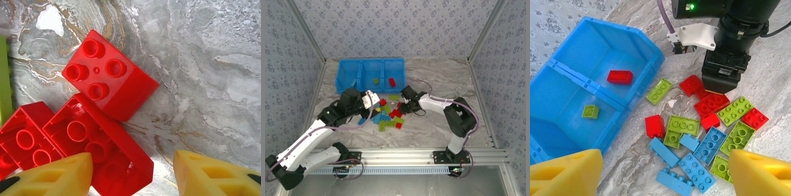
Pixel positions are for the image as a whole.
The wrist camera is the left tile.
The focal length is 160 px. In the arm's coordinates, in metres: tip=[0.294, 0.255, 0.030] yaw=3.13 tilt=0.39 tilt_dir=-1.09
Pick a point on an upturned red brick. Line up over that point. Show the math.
Upturned red brick: pixel (102, 149)
Where the gripper would land: (132, 158)
Gap right in the picture ≈ -0.017 m
Gap up in the picture ≈ 0.007 m
Picture right, in the arm's axes = (cos(yaw), sin(yaw)) = (cos(3.13), sin(3.13)) = (-1.000, 0.012)
Picture up, in the arm's axes = (-sin(yaw), cos(yaw)) = (-0.012, -1.000)
Move = gap right × picture right + gap up × picture up = -0.017 × (-1.000, 0.012) + 0.007 × (-0.012, -1.000) = (0.017, -0.007) m
Goal = tip + move = (0.294, 0.255) + (0.017, -0.007) = (0.311, 0.248) m
Length of the move = √(0.017² + (-0.007)²) = 0.018 m
Lined up to begin with (within 0.02 m)? 0.018 < 0.02, so yes
